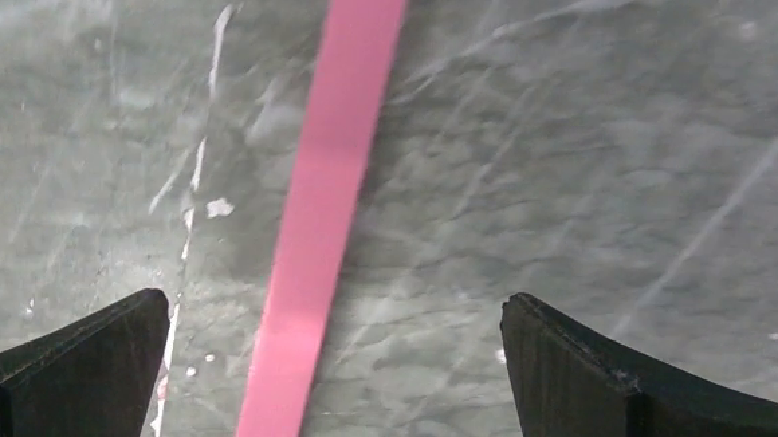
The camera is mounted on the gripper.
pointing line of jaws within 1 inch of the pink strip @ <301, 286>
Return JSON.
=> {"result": false}
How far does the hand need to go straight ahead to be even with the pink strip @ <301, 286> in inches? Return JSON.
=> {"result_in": 1.3}
